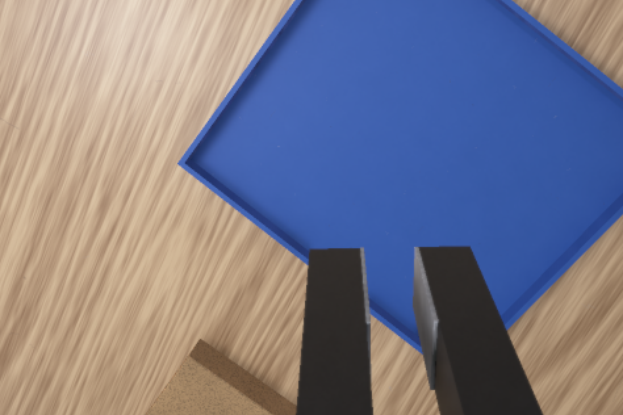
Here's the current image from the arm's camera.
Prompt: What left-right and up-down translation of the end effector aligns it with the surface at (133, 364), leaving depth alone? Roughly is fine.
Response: Needs 17 cm left and 25 cm down to point at the surface at (133, 364).

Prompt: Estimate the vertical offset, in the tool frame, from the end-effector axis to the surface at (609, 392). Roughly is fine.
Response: Move 23 cm down.

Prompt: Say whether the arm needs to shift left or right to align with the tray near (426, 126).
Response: The tray near (426, 126)? right.

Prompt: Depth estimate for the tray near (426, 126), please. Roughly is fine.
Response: The camera is 35 cm from the tray near (426, 126).

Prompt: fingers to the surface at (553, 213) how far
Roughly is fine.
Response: Distance is 28 cm.

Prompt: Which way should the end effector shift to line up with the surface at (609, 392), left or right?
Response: Going by the photo, right.

